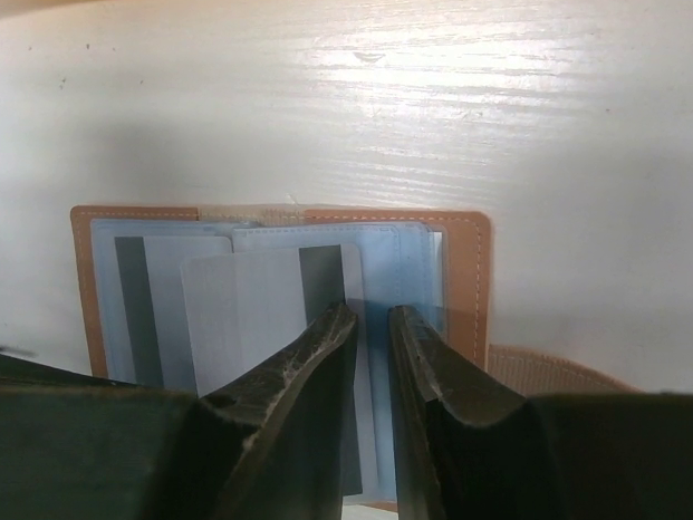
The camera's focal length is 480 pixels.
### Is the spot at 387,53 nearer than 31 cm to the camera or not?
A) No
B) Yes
B

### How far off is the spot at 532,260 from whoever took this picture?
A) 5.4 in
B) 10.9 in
A

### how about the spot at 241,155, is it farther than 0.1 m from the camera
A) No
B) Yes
B

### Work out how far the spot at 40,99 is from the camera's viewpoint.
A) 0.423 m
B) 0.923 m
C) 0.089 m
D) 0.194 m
D

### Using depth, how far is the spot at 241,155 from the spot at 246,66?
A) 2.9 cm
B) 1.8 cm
A

